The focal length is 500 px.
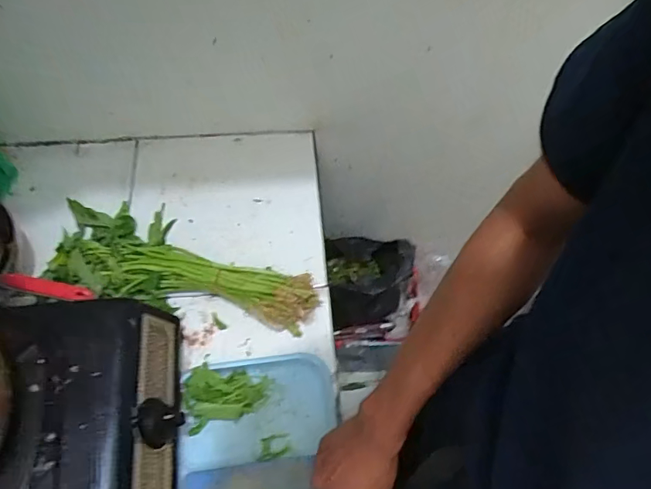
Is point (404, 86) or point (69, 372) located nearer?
point (69, 372)

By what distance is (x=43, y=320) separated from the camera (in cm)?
55.0

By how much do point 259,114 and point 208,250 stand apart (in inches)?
9.59

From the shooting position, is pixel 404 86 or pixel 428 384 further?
pixel 404 86

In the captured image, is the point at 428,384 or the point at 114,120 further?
the point at 114,120

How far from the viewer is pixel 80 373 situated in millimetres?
538

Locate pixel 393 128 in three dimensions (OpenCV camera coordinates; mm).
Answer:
(123, -211, 913)

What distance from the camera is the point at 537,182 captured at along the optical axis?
396mm

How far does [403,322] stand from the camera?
1193 mm

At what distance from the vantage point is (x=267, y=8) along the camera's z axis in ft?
2.217

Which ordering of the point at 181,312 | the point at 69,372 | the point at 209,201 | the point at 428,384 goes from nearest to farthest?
the point at 428,384 < the point at 69,372 < the point at 181,312 < the point at 209,201

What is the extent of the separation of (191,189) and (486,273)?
20.75 inches

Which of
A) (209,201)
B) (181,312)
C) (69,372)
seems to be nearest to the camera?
(69,372)

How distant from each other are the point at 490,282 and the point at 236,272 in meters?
0.368

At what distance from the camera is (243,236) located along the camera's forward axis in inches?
29.91

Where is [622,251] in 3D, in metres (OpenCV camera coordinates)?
(0.213, 0.005, 0.359)

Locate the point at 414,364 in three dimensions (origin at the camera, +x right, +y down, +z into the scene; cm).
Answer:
(8.4, 11.3, 47.0)

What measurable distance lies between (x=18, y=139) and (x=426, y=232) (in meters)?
0.827

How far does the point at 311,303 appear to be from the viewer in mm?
689

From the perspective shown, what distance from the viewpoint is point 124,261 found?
687 mm

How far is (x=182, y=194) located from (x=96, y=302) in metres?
0.266

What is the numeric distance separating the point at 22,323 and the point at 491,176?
90.4cm

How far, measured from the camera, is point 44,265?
0.676 m
